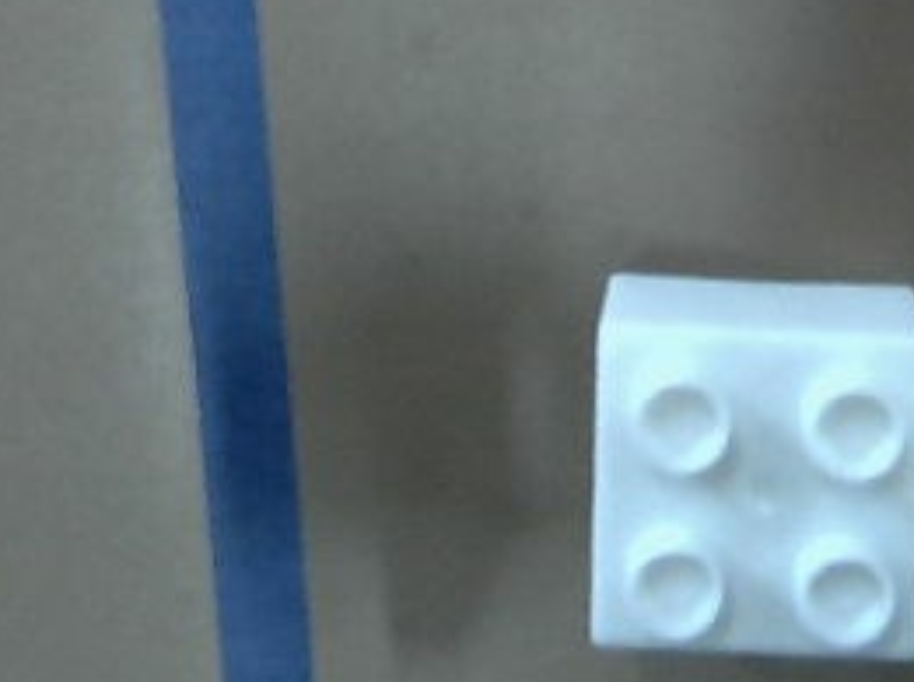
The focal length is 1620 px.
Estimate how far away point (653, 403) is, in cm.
15.7
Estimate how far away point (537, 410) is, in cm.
17.5
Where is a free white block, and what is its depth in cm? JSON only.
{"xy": [761, 407], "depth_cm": 15.7}
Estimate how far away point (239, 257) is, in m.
0.17
